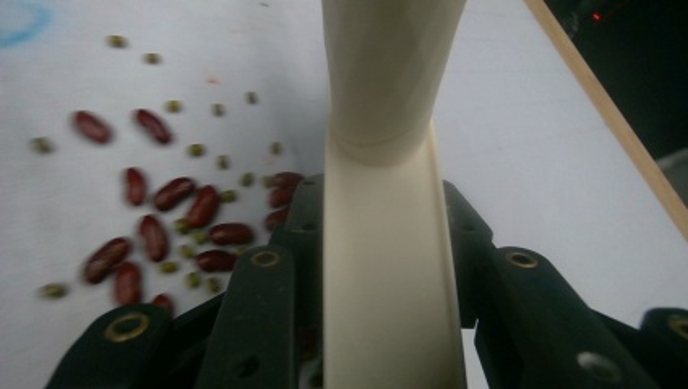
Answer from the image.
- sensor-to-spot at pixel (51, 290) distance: 10.0 cm.
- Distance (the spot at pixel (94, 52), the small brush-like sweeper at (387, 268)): 14.1 cm.
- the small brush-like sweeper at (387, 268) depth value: 7.6 cm.
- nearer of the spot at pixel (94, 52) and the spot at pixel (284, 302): The spot at pixel (284, 302).
